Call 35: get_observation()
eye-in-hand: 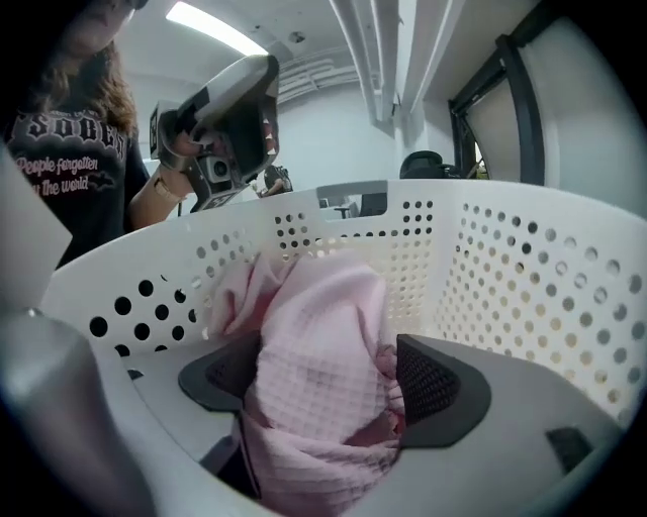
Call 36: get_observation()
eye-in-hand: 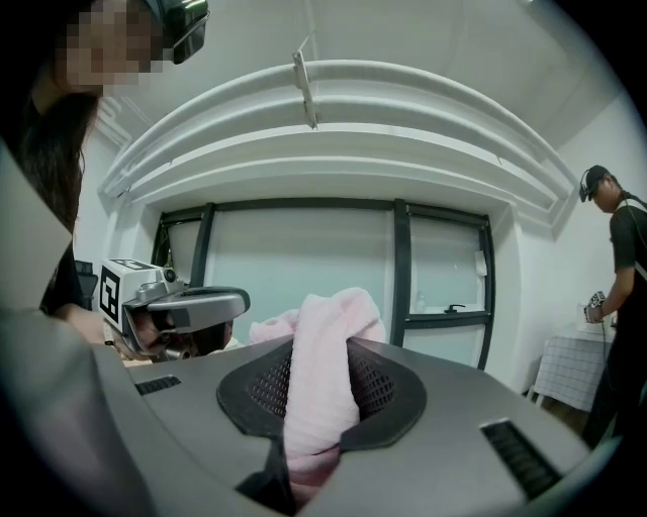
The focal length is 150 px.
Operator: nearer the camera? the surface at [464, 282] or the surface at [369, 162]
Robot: The surface at [369, 162]
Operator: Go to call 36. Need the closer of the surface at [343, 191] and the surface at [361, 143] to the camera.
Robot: The surface at [361, 143]
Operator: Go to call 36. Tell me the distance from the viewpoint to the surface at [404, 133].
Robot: 0.72 meters
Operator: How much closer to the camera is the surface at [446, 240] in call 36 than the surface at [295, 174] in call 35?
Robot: 1.52 meters
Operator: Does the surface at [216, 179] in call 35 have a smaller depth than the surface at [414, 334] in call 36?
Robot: Yes
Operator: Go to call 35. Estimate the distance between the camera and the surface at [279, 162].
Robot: 2.53 meters
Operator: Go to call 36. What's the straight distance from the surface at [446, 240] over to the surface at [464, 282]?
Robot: 0.38 meters
